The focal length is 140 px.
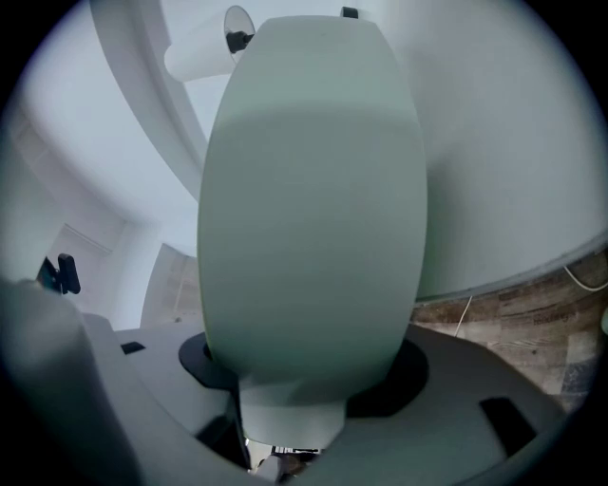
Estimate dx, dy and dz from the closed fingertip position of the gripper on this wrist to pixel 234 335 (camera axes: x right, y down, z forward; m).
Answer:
(-0.026, -0.008, -0.050)

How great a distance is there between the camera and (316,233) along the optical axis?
5.1cm

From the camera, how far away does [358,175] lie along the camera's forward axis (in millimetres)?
49

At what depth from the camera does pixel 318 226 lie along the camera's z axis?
0.167ft

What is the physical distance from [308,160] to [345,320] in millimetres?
65

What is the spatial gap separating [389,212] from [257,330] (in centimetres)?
7.4

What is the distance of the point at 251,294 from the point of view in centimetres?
5.4

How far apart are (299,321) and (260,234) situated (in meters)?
0.038

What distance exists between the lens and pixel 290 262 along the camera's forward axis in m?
0.052

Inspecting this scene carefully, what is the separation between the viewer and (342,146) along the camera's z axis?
0.049 metres

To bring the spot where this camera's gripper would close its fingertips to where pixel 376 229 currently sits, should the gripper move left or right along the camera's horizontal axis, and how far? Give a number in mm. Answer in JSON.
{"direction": "right", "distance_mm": 35}

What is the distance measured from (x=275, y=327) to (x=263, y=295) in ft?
0.051

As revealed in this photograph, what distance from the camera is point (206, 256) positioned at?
53 millimetres

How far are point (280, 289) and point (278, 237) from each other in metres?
0.020

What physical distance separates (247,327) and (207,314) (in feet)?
0.069

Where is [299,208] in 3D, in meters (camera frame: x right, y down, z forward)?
(-0.001, -0.012, 0.050)

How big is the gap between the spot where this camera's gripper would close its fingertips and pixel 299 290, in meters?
0.063

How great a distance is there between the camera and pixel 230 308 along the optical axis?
0.055 m

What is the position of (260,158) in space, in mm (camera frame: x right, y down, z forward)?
(-16, -31, 49)

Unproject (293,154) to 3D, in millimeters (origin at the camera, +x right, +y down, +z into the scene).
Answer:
(-4, -33, 49)

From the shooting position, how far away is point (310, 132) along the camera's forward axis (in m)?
0.048
